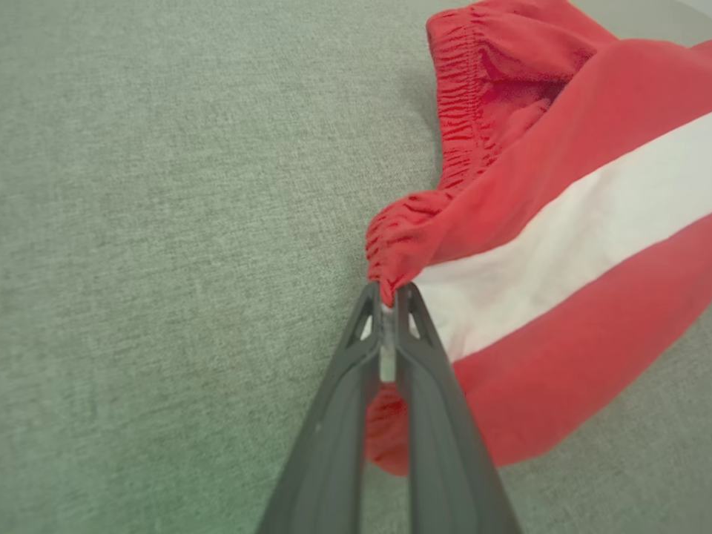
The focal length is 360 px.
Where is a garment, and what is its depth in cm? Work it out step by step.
Location: (629, 143)
Opposite edges: (429, 41), (692, 320)
Size in the image = √((692 − 429)² + (320 − 41)²) = 383 px
Physical size ≈ 16.2 cm
Distance from the camera = focal length × physical size / size in the image = 360 × 16.2 / 383 = 15.2 cm
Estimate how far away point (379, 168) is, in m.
0.158
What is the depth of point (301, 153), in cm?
15.4
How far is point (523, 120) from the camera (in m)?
0.161
